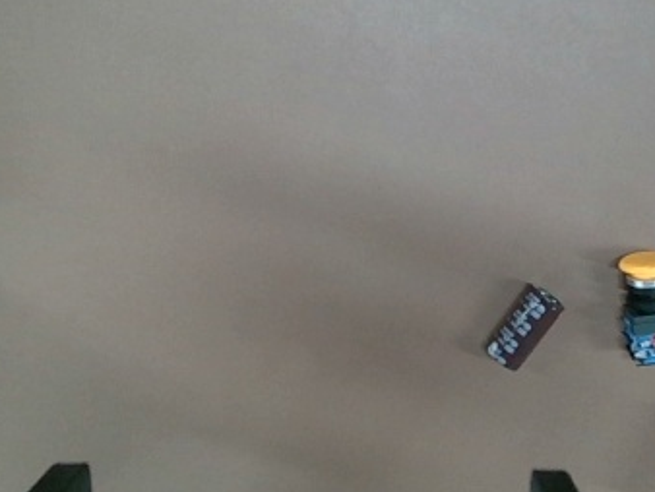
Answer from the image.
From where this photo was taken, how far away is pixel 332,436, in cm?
62 centimeters
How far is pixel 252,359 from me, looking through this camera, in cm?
61 centimeters
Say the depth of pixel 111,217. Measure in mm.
593 millimeters
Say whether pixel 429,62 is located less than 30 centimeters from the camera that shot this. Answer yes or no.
no
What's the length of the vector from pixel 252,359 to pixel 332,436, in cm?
9 centimeters
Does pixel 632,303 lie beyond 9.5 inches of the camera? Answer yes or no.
yes
